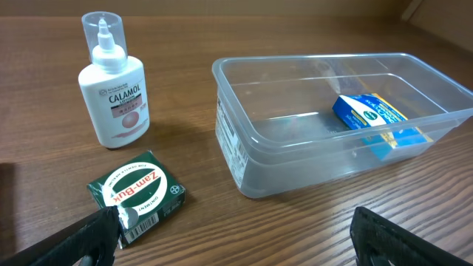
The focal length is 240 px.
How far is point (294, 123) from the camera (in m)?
0.352
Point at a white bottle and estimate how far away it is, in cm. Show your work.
Position in the image: (112, 84)
Opposite edges: (80, 87), (143, 67)
Size in the image = √((143 − 80)² + (87 − 67)²) = 66 px
Physical size ≈ 5.8 cm
Depth = focal length × physical size / size in the image = 240 × 5.8 / 66 = 21.1 cm
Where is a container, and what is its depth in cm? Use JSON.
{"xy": [291, 147], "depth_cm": 19.0}
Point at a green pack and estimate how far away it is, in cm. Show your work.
Position in the image: (138, 188)
Opposite edges: (122, 164), (156, 224)
Size in the image = √((156 − 122)² + (224 − 164)²) = 69 px
Physical size ≈ 6.5 cm
Depth = focal length × physical size / size in the image = 240 × 6.5 / 69 = 22.6 cm
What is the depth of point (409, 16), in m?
0.888
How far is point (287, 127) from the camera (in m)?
0.345
